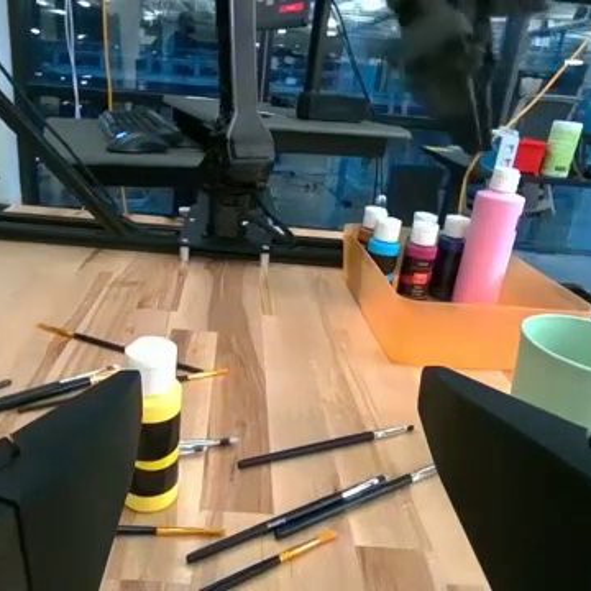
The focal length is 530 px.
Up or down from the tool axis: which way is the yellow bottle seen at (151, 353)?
down
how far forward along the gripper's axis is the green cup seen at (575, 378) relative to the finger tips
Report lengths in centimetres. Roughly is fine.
16 cm
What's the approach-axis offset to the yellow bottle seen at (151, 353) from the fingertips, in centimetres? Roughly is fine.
15 cm
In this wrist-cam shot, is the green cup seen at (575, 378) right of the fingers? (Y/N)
Y
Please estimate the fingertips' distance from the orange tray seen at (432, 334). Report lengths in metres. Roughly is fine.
0.40 m
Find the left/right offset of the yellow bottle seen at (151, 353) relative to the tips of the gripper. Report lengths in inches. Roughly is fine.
2 in to the left
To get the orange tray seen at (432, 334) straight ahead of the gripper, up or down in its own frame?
down
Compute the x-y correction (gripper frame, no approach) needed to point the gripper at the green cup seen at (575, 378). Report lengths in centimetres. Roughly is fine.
17 cm to the right, then 9 cm down
